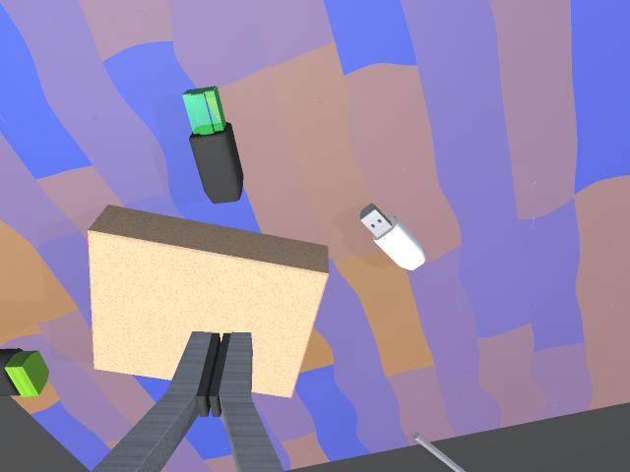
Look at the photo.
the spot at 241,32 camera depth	16 cm
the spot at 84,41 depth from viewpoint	17 cm
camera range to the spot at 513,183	20 cm
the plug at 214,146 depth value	17 cm
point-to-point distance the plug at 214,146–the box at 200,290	6 cm
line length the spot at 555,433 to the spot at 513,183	19 cm
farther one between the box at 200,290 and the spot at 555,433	The spot at 555,433
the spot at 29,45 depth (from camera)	17 cm
